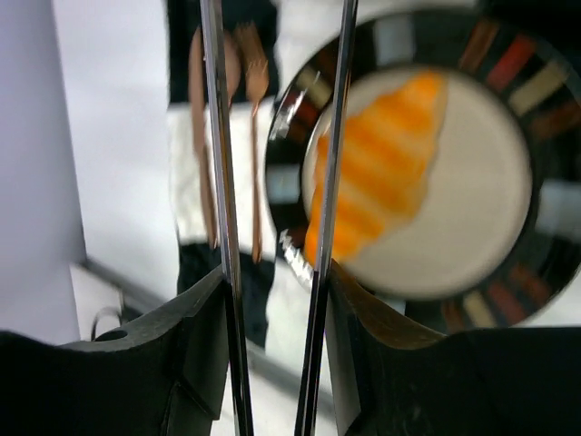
point column 159, row 36 distance to camera (cm): 38.9
point column 87, row 103 depth (from camera) (cm): 51.5
point column 412, row 278 distance from lens (cm): 25.9
lens-to-point column 271, row 86 distance (cm): 30.3
